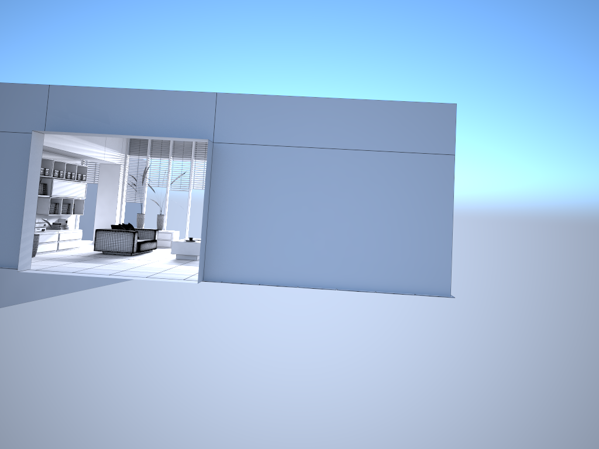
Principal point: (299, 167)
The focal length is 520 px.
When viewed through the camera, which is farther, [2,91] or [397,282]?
[2,91]

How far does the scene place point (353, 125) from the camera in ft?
27.4

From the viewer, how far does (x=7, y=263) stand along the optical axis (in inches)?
331

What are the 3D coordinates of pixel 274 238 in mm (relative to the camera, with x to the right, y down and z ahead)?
(-406, 1135, 8232)

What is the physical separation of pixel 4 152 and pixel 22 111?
732 mm

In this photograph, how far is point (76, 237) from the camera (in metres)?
12.2

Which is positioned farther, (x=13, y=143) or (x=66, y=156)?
(x=66, y=156)

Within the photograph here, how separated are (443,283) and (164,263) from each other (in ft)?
17.7

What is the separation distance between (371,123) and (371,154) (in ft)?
1.68

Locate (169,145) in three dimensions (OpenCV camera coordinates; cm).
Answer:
(-371, -61, 1476)

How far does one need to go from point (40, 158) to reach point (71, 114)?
87 centimetres

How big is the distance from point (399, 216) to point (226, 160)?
9.55 feet

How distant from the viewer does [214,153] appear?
8.40 meters

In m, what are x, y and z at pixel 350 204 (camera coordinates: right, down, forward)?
(0.81, 0.60, 8.23)

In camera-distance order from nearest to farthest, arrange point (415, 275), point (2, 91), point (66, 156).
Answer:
point (415, 275)
point (2, 91)
point (66, 156)

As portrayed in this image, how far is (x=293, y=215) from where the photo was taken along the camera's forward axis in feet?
27.1

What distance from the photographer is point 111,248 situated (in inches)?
443

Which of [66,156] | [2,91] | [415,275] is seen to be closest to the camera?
[415,275]

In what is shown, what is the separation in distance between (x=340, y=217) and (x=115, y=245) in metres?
5.63

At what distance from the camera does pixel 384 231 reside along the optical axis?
816cm

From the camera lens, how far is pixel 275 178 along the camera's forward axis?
8.32 metres

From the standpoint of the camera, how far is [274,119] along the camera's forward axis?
8.41 metres

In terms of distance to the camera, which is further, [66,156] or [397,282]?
[66,156]
